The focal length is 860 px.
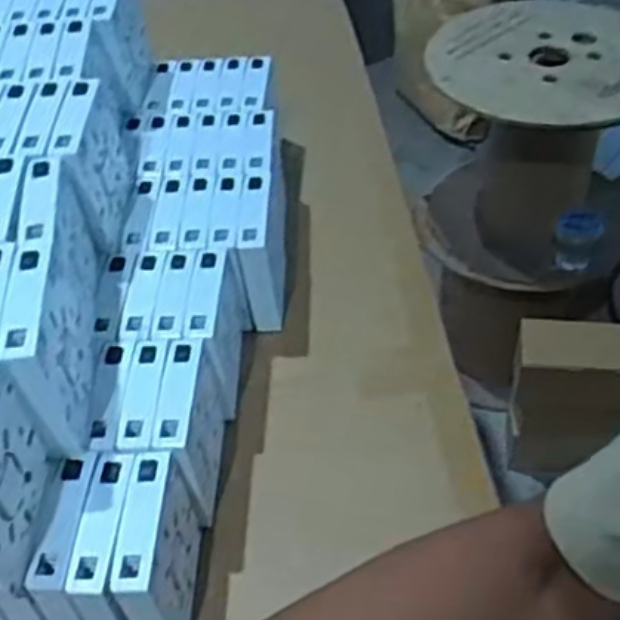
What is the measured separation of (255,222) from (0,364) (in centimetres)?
24.0

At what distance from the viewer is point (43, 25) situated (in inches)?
25.90

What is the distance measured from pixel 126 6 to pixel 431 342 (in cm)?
36.3

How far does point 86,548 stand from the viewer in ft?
1.434

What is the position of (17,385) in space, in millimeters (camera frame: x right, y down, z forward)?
(-148, 38, 433)

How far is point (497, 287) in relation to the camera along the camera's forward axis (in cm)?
133.5

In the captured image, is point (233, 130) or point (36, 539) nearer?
point (36, 539)

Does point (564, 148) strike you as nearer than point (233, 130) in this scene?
No

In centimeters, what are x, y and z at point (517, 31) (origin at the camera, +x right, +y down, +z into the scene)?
(30.4, -40.7, 128.9)

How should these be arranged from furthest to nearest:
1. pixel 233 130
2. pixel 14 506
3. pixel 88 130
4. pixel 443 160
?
pixel 443 160 > pixel 233 130 > pixel 88 130 > pixel 14 506

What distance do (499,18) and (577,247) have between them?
1.188 feet

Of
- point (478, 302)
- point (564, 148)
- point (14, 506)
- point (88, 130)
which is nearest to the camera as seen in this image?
point (14, 506)

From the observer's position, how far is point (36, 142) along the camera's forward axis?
1.817 ft

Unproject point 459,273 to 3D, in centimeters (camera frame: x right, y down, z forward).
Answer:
(23.0, -5.6, 133.0)

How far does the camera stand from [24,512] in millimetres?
440

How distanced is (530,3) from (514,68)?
0.144 metres

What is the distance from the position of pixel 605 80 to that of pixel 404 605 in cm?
102.4

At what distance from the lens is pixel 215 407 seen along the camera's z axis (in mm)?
571

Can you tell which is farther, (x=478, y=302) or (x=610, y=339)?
(x=478, y=302)

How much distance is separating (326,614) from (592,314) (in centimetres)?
132.7

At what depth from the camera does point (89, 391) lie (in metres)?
0.503

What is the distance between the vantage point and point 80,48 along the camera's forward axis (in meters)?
0.644

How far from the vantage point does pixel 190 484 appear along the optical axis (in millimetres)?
506
